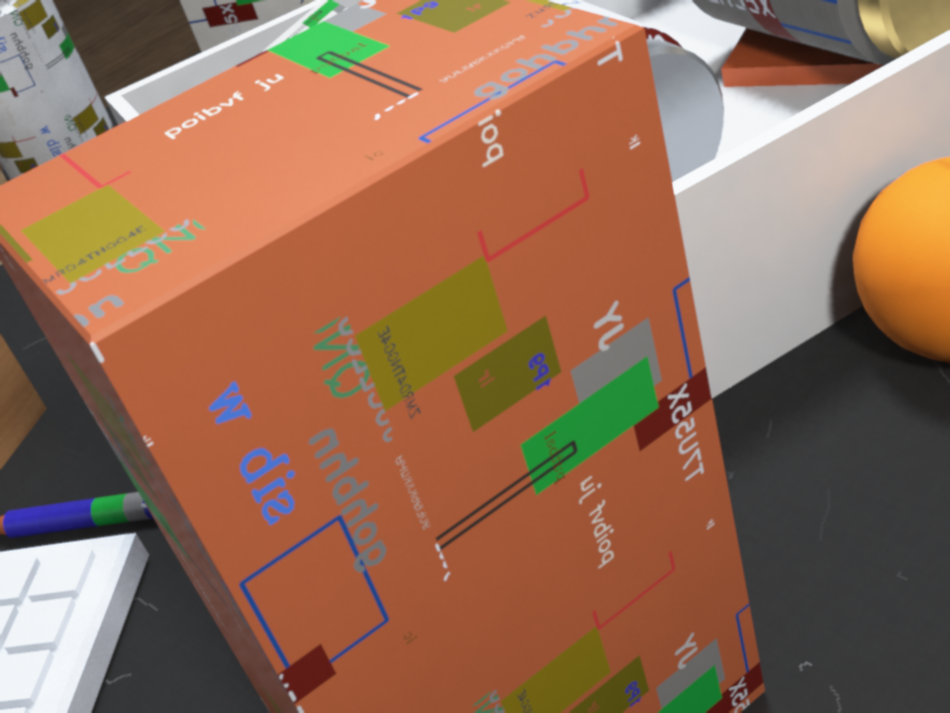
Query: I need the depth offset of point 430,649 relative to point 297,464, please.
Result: ~3.3 cm.
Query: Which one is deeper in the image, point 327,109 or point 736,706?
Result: Point 736,706.
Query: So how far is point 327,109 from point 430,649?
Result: ~9.6 cm.
